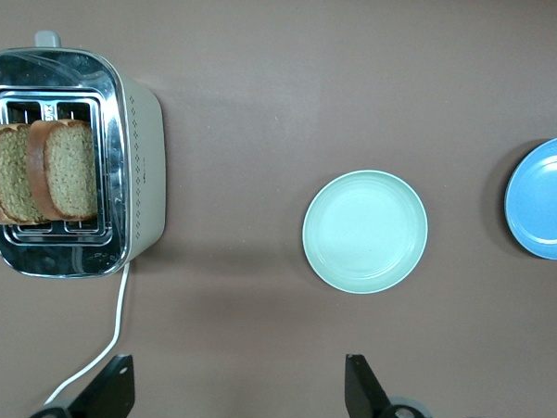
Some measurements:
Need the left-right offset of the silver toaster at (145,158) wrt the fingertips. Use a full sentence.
The sideways correction needed to align the end effector with the silver toaster at (145,158) is 13.8 cm left.
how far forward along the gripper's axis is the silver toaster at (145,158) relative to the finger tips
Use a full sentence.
The forward offset of the silver toaster at (145,158) from the gripper's fingertips along the approach axis is 29.6 cm.
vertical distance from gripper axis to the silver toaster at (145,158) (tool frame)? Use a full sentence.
In the tool frame, the up-or-down offset from the tool line to the silver toaster at (145,158) is 12.2 cm up.
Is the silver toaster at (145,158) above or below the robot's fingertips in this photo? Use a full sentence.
In the photo, the silver toaster at (145,158) is above the robot's fingertips.
